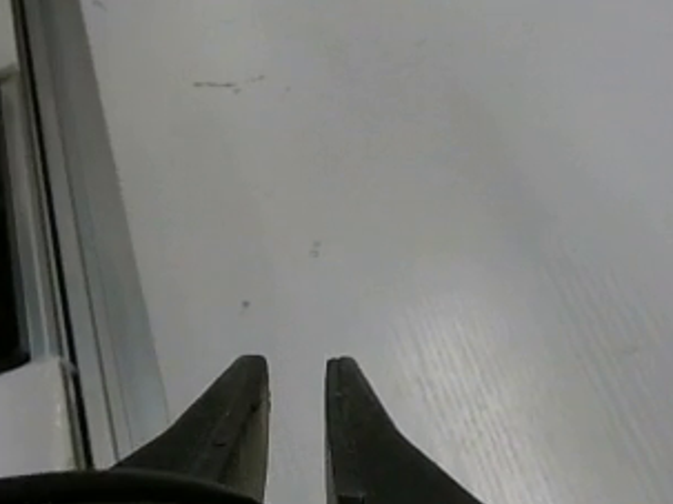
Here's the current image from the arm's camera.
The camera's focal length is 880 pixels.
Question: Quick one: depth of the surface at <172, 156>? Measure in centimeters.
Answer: The depth is 44.8 centimeters.

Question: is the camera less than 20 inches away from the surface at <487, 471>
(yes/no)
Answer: Yes.

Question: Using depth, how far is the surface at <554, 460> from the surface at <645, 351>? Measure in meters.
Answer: Estimated: 0.056 meters.

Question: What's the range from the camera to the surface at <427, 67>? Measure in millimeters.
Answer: 441 millimeters.

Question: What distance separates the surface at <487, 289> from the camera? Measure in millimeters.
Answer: The depth is 366 millimeters.

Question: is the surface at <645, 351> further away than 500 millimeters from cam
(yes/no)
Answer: No.

